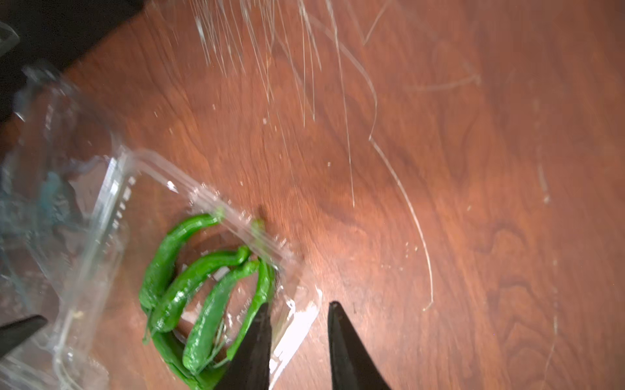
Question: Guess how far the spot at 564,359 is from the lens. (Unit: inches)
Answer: 5.2 in

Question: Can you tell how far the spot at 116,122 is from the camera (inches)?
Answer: 7.4 in

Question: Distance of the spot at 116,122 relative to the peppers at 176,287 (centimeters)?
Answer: 14.0 cm

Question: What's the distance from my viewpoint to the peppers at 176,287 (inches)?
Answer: 6.7 in

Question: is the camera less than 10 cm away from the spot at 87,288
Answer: no

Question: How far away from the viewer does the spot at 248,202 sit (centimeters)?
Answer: 16.7 cm

